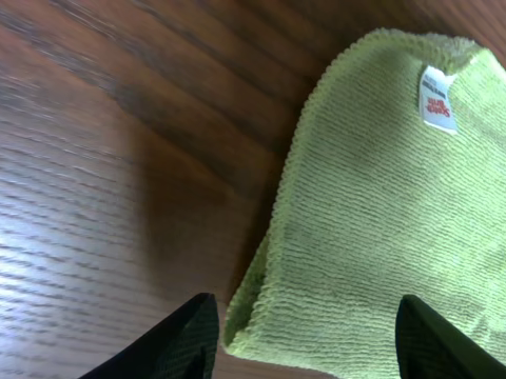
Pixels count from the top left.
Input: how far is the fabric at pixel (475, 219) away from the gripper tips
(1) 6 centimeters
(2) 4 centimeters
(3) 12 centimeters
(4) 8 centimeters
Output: 3
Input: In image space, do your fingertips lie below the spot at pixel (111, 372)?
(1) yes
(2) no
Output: 2
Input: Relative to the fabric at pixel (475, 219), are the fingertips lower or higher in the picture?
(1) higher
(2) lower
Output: 2
